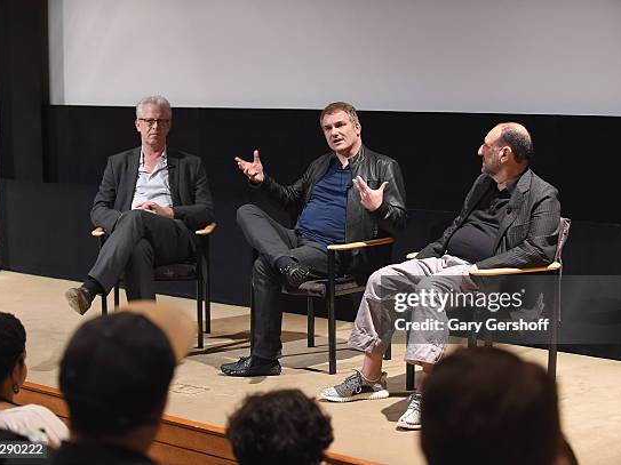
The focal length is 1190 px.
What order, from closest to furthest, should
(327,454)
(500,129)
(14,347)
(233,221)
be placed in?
(14,347) → (327,454) → (500,129) → (233,221)

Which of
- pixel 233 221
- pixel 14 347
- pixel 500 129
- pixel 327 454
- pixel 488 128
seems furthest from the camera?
pixel 233 221

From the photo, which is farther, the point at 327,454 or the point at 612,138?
the point at 612,138

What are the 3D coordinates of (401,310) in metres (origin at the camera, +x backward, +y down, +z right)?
(-4.78, 0.31, 0.37)

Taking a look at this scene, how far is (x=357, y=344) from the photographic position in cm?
473

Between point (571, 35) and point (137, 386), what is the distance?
427 centimetres

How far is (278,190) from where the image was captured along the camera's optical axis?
5.42 meters

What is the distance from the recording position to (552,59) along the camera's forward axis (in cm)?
561

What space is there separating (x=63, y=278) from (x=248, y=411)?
5.82 meters

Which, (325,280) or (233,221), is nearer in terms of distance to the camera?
(325,280)

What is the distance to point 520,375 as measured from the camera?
5.06 feet

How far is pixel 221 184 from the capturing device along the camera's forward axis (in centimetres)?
702

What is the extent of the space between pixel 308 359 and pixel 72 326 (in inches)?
57.2

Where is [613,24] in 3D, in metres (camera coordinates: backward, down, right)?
(-5.43, -0.95, 1.39)

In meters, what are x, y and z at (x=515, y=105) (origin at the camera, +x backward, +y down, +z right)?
(-5.74, -0.61, 0.99)

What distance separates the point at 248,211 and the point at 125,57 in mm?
2686

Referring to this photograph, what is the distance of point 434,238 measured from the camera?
5.61m

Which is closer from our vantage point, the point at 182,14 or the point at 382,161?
the point at 382,161

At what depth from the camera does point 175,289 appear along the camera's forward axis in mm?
7173

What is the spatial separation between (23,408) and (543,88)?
146 inches

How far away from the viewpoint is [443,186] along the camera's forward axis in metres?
5.95

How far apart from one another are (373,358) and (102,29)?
3.84m

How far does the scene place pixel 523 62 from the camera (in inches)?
225
